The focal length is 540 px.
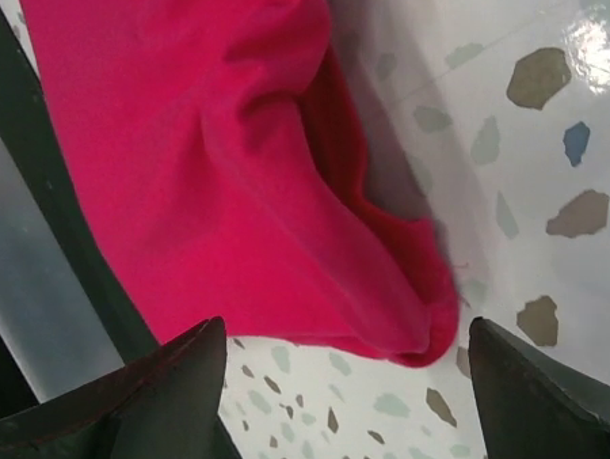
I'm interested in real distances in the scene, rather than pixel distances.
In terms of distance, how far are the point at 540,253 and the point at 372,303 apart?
55 mm

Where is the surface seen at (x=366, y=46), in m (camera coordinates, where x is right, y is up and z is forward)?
(0.021, 0.061, 0.181)

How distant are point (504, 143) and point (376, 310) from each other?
2.50 inches

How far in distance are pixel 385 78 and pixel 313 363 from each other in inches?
6.07

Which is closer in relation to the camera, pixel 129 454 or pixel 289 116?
pixel 129 454

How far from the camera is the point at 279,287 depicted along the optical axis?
22.4 centimetres

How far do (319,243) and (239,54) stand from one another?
5.6 centimetres

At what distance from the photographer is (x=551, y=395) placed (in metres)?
0.086

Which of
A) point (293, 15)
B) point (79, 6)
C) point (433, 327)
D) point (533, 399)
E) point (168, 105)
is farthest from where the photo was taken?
point (79, 6)

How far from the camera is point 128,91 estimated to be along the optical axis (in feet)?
0.770

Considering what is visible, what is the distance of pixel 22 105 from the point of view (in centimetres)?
40.9

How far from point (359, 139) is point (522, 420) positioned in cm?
11.6

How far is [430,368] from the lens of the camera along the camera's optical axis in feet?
0.702

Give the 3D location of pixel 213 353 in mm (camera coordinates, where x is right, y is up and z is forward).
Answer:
(-23, -31, 135)

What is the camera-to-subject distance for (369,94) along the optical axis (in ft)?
0.614

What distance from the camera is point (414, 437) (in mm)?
238

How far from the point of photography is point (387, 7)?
0.170 m

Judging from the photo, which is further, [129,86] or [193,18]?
[129,86]

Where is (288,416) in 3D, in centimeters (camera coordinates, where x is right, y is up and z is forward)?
(-1.0, -11.2, 31.5)

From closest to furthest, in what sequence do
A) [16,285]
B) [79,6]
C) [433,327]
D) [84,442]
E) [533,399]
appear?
[84,442] < [533,399] < [433,327] < [79,6] < [16,285]

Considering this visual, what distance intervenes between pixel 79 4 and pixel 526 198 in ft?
0.681

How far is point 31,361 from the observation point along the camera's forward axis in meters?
0.722

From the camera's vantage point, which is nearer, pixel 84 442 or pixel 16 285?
pixel 84 442
